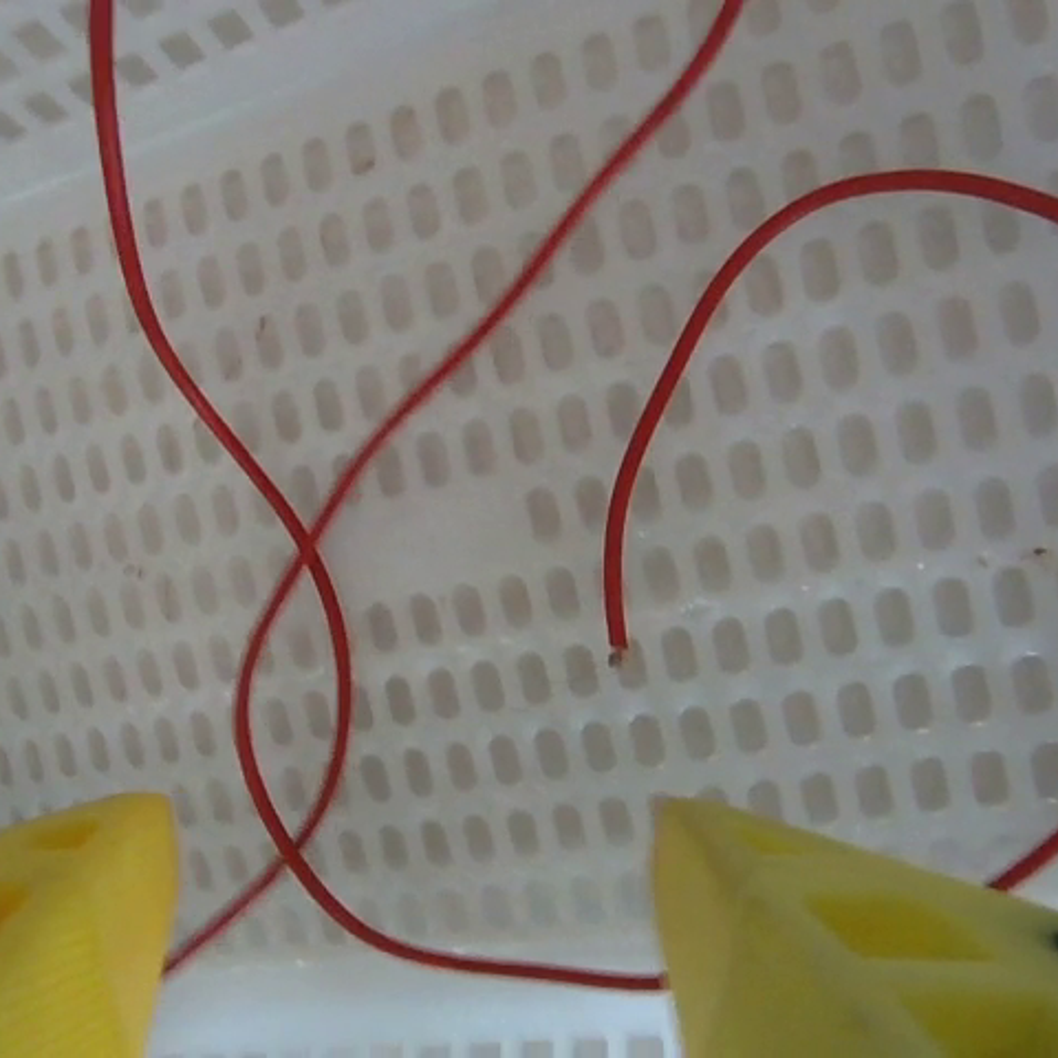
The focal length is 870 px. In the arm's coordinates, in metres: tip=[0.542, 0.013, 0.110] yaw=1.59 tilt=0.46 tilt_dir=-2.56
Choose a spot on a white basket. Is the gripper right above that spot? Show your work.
White basket: at (849, 463)
Spot straight below the gripper: (517, 666)
Error right in the picture ≈ 0.059 m
Error up in the picture ≈ 0.041 m
Picture right, in the arm's axes = (cos(yaw), sin(yaw)) = (cos(1.59), sin(1.59)) = (-0.019, 1.000)
Picture up, in the arm's axes = (-sin(yaw), cos(yaw)) = (-1.000, -0.019)
Move = error right · picture right + error up · picture up = 0.059 · (-0.019, 1.000) + 0.041 · (-1.000, -0.019) = (-0.042, 0.058) m
Target = tip + move = (0.542, 0.013) + (-0.042, 0.058) = (0.500, 0.071) m
Distance to move = √((-0.042)² + 0.058²) = 0.072 m
Lined up (within 0.02 m)? 0.072 ≥ 0.02, so no
